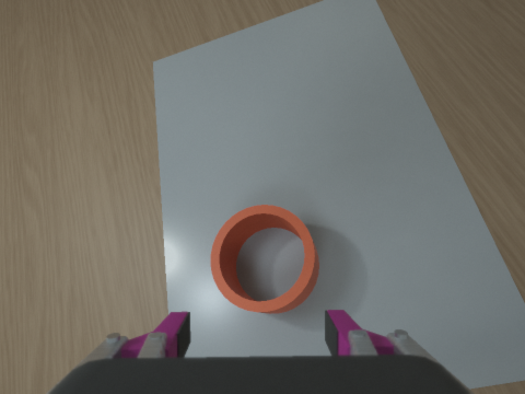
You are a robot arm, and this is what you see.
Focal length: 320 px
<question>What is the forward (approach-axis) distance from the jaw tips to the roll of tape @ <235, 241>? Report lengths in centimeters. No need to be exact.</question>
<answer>Estimated 17 cm.</answer>
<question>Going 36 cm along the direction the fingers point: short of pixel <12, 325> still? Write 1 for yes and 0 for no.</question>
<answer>0</answer>
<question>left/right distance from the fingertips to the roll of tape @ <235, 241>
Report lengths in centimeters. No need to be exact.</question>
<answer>Close to 2 cm to the left.</answer>
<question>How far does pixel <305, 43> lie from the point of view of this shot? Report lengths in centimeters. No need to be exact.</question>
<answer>It's roughly 41 cm from the lens.</answer>
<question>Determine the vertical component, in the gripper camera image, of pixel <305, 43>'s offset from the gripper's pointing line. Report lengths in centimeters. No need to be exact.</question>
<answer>You need 24 cm up.</answer>
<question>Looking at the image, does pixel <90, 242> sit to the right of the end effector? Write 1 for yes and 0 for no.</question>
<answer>0</answer>
